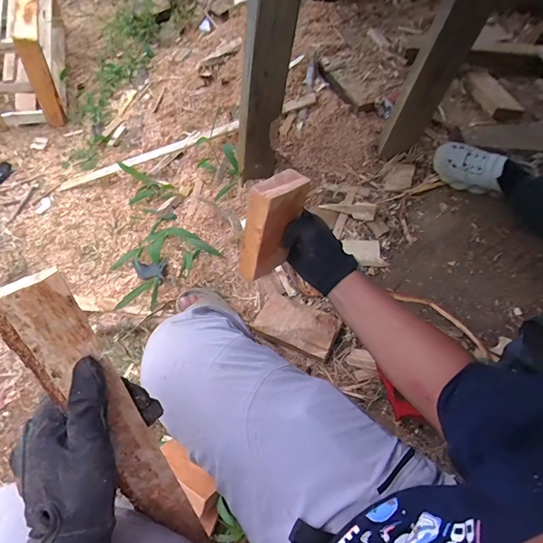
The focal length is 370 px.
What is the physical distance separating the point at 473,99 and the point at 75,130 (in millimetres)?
1683

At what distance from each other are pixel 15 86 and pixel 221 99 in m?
0.952

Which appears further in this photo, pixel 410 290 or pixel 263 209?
pixel 410 290

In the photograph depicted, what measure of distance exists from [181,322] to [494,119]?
1.251 meters

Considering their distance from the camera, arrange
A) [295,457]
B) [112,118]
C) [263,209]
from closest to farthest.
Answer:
1. [295,457]
2. [263,209]
3. [112,118]

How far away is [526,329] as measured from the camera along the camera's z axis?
73.4cm

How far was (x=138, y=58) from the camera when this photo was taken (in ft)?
6.398

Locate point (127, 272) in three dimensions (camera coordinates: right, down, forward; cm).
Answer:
(-45.4, 0.5, 117.4)

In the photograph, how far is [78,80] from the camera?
1.962 metres

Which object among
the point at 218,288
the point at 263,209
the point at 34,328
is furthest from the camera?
the point at 218,288

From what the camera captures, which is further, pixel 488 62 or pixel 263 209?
pixel 488 62

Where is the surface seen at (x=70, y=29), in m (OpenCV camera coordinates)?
(-1.208, -1.455, 2.236)

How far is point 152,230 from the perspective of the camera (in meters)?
1.255

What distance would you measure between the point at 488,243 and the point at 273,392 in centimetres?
79.8

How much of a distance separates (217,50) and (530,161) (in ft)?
4.209

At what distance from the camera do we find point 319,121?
46.28 inches

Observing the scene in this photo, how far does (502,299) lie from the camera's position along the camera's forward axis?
90.6 centimetres

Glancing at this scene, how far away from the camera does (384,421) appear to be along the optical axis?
0.800m

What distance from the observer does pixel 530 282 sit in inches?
35.39

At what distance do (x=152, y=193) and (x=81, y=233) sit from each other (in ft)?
0.924

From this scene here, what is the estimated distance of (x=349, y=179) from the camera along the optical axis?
114.6 centimetres

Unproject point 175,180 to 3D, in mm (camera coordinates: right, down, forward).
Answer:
(-349, -330, 1356)

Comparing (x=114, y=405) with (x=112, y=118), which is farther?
(x=112, y=118)
